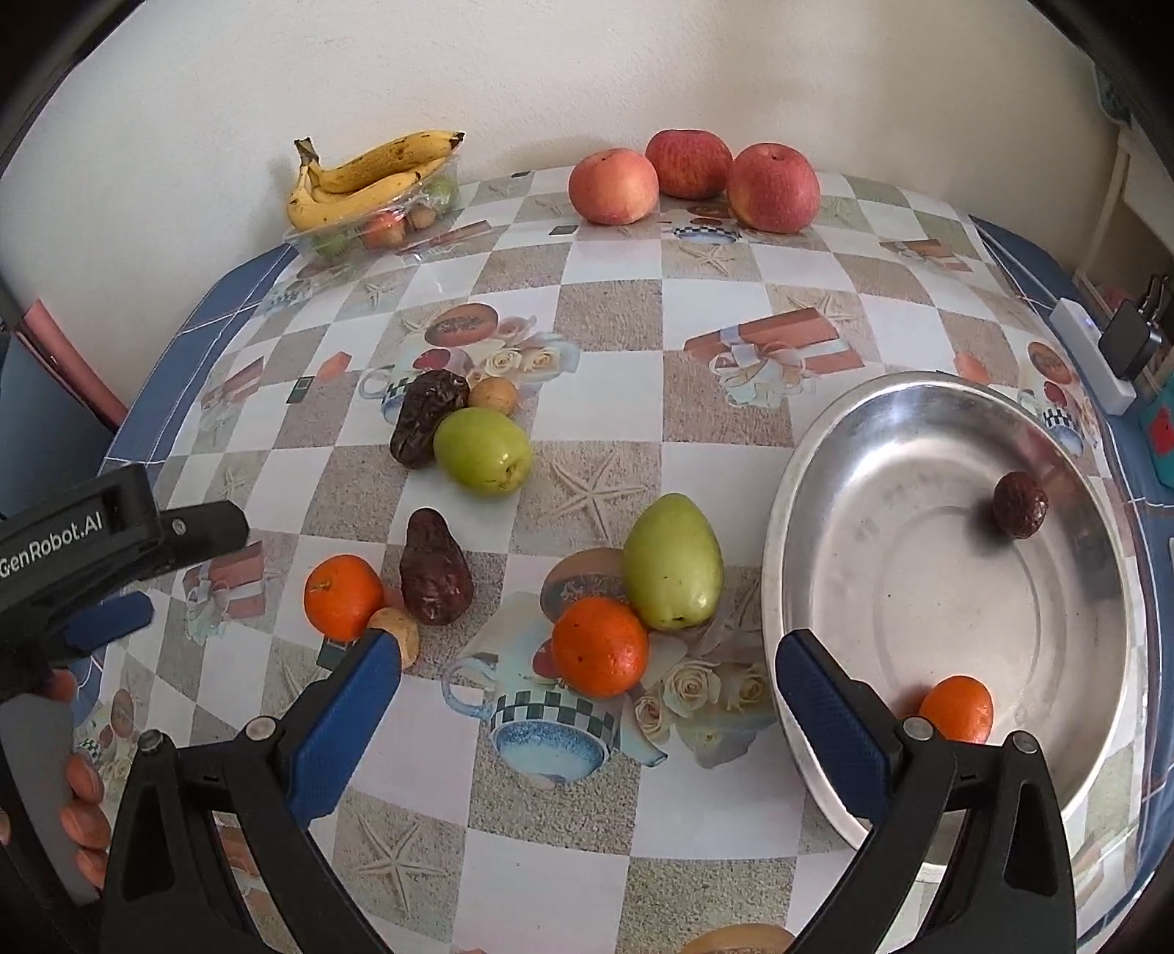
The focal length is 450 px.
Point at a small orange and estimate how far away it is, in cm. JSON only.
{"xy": [596, 641], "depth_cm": 14.8}
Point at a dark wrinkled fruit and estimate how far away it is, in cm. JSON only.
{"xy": [434, 571], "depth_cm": 16.8}
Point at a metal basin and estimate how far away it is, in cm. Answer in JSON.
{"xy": [886, 555], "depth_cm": 17.1}
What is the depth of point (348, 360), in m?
0.29
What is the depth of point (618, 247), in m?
0.29
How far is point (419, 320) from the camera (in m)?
0.29
